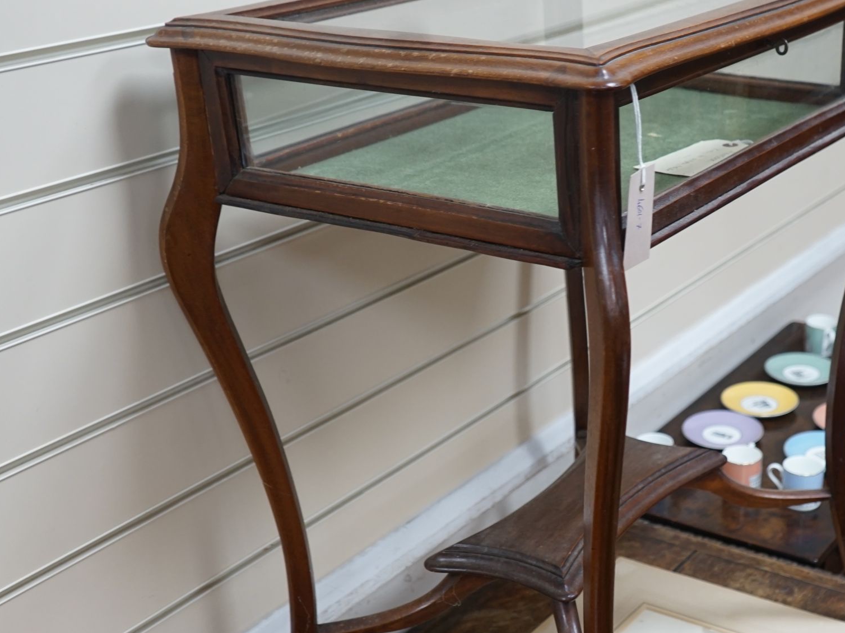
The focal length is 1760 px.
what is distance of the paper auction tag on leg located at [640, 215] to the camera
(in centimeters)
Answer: 125.2
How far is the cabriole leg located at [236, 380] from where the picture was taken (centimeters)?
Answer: 147.3
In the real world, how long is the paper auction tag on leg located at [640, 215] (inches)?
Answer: 3.0
